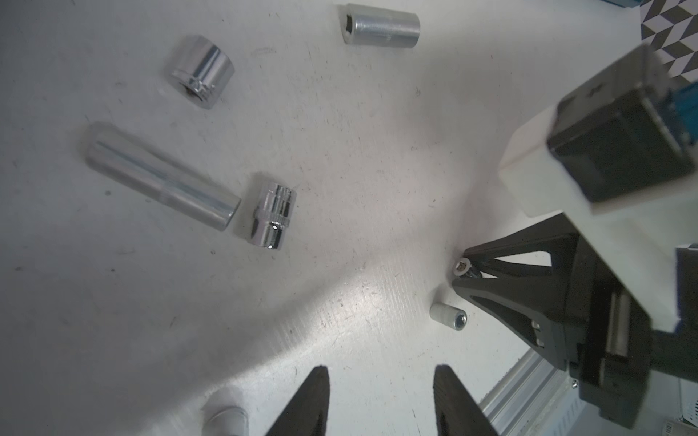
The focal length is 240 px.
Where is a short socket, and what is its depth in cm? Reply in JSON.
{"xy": [277, 197], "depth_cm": 11.5}
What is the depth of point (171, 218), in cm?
10.7
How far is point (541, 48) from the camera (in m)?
0.242
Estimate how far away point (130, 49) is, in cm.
10.0
